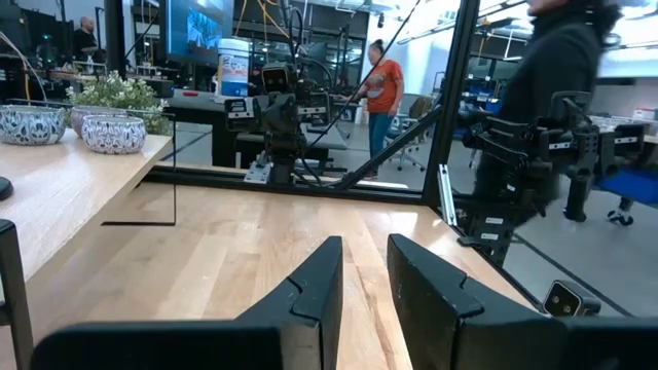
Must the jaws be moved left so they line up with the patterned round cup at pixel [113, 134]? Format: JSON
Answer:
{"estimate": true}
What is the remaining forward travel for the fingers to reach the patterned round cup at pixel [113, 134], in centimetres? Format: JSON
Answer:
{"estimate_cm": 26.0}
